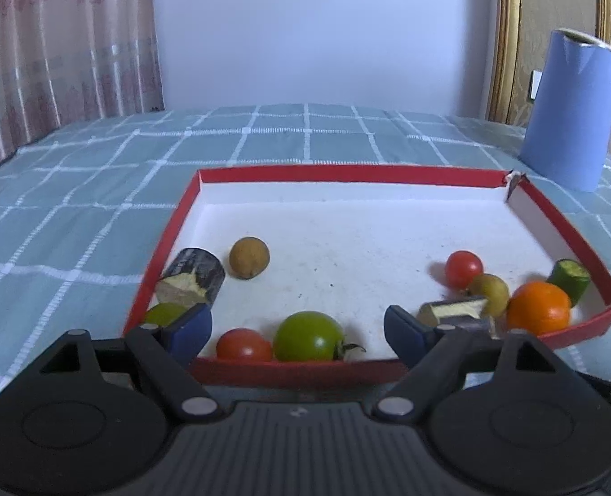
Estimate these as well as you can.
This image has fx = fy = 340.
The spot at (x=61, y=274) is how far from the camera? Roughly is fine.

21 cm

what is distance of the spot at (x=194, y=403) to the camera
Roughly is fine.

6 cm

Camera distance of the spot at (x=553, y=394)? Roughly is fine.

5 cm

What is the distance between the camera and the spot at (x=39, y=186)? Roughly is fine.

33 cm

From the camera, how far is the spot at (x=222, y=53)? Roughly is fine.

100 cm

Report the point-to-point distance between the spot at (x=222, y=53) and the spot at (x=61, y=274). Roughly is fine.

106 cm

How far away does the spot at (x=122, y=120) sit from the point where this was shot? Roughly is fine.

54 cm

